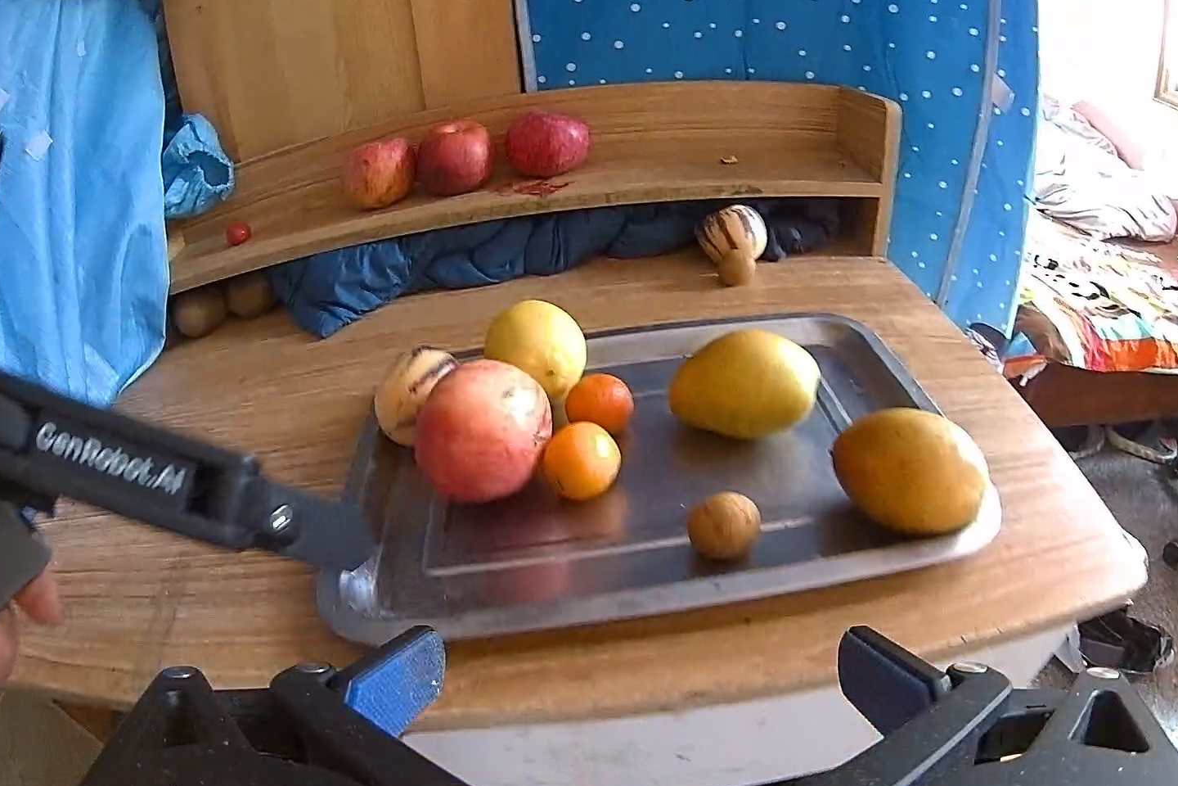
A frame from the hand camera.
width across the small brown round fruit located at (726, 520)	3.0 cm
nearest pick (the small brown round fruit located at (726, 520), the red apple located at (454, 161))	the small brown round fruit
